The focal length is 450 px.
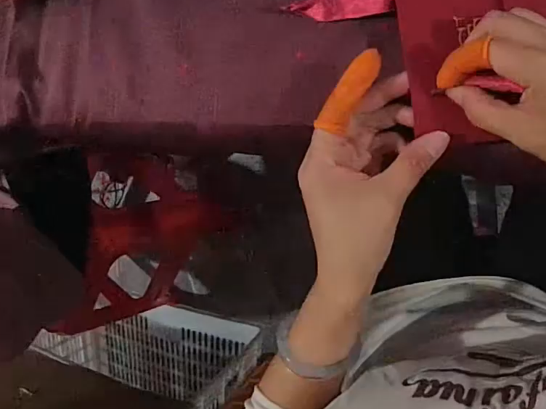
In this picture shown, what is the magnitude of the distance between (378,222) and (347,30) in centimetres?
13.7

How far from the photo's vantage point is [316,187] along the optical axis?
265 mm

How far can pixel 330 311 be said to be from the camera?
28.9 centimetres

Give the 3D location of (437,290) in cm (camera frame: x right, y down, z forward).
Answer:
(18.5, 9.8, 47.2)

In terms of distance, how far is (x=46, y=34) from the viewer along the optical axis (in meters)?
0.39

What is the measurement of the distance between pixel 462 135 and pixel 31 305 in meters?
0.77

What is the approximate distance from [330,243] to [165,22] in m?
0.23

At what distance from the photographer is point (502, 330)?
354 millimetres

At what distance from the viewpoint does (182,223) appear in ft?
4.02

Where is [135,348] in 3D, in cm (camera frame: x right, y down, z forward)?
(-45.5, 44.9, 133.3)

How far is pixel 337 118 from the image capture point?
10.13 inches

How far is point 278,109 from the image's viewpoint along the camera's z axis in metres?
0.32

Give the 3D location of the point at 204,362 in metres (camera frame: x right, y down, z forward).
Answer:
(-0.212, 0.457, 1.240)

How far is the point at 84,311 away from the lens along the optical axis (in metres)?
0.82

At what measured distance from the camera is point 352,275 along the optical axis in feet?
0.89
